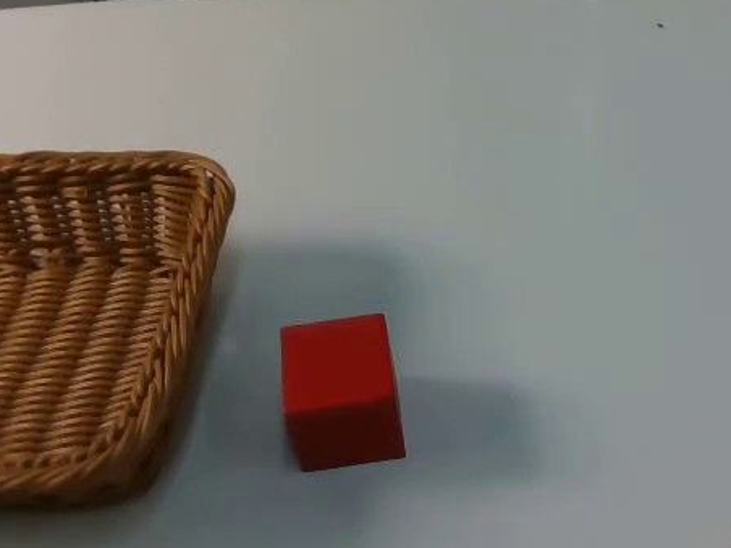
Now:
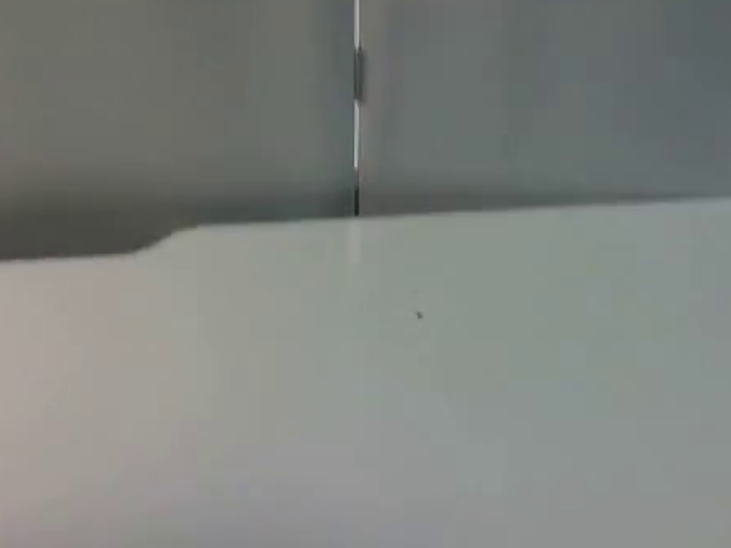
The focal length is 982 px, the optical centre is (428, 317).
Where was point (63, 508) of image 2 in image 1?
[315, 175]
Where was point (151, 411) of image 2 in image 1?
[391, 103]
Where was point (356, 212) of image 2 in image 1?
out of view
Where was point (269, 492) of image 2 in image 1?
[504, 168]
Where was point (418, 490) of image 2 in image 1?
[653, 170]
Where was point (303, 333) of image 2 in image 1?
[537, 41]
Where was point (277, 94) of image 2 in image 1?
out of view
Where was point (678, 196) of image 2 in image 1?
out of view
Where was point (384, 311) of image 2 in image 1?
[621, 21]
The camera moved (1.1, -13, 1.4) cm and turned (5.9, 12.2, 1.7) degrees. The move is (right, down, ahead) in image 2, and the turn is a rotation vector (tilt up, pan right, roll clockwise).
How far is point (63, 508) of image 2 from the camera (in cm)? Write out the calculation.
Same point in image 1: (315, 175)
Lens distortion: small
With the camera's turn undone = (315, 175) rotated by (-5.9, -12.2, -1.7) degrees = (94, 280)
Disparity in y = 280 - 508 = -228 px
Pixels from centre = 280 - 317 = -37 px
Depth = (focal length * move down - pixels from centre * move ahead) / disparity = (982 * (-13) - (-37) * 1.4) / (-228) = (-12766 - (-51.8)) / (-228) = -12714.2 / (-228) = 55.8 cm
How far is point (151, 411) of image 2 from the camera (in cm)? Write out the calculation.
Same point in image 1: (391, 103)
Lens distortion: small
With the camera's turn undone = (391, 103) rotated by (-5.9, -12.2, -1.7) degrees = (174, 207)
Disparity in y = 207 - 411 = -204 px
Pixels from centre = 207 - 317 = -110 px
Depth = (focal length * move down - pixels from centre * move ahead) / disparity = (982 * (-13) - (-110) * 1.4) / (-204) = (-12766 - (-154)) / (-204) = -12612 / (-204) = 61.8 cm
